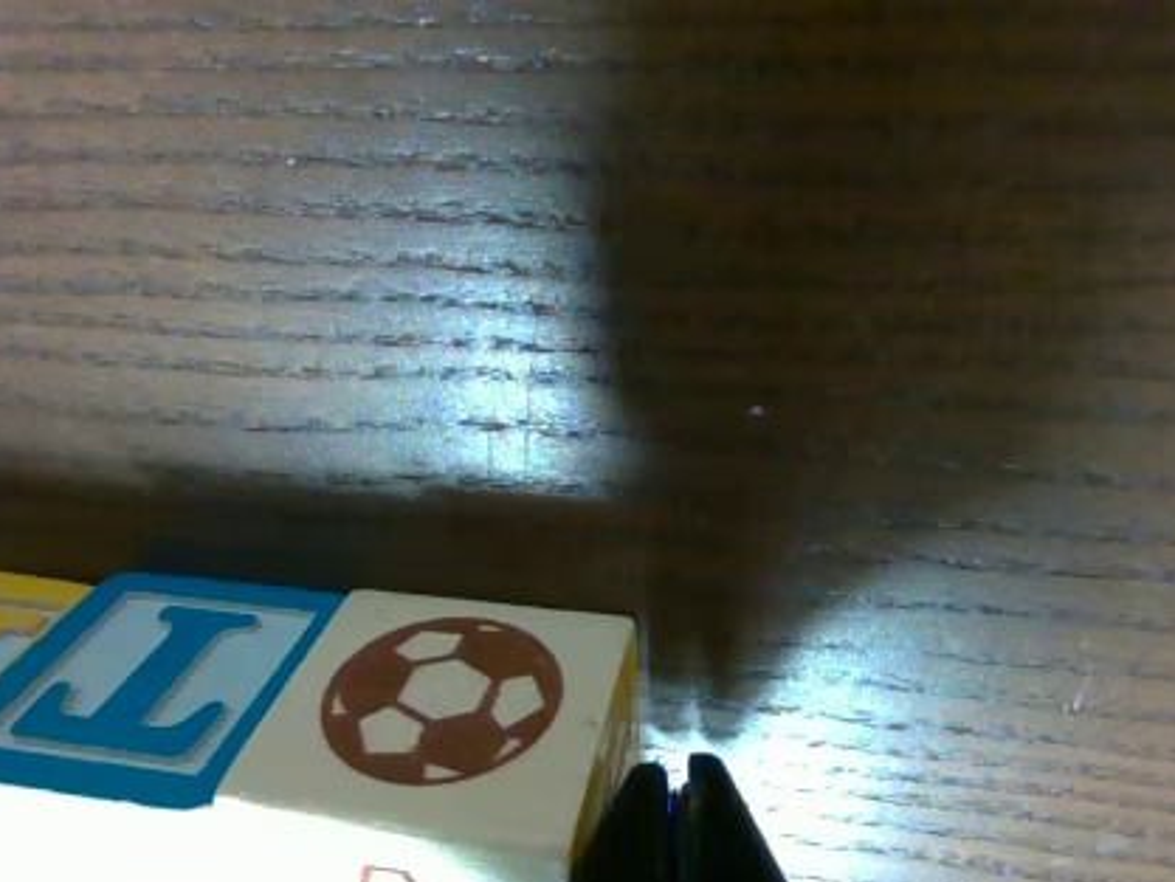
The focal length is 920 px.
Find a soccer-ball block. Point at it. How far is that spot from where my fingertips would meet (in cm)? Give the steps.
Where the fingertips would meet: pixel (657, 839), depth: about 9.5 cm
Soccer-ball block: pixel (446, 691), depth: about 8.4 cm
Ahead = object depth - fingertip depth = 8.4 - 9.5 = -1.1 cm
Right of the fingertips: about -1.9 cm
Down from the fingertips: about -1.8 cm
Distance = sqrt(ahead^2 + right^2 + down^2) = sqrt((-1.1)^2 + (-1.9)^2 + (-1.8)^2) = 2.8 cm
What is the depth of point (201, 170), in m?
0.076
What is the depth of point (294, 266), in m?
0.080
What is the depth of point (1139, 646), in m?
0.087
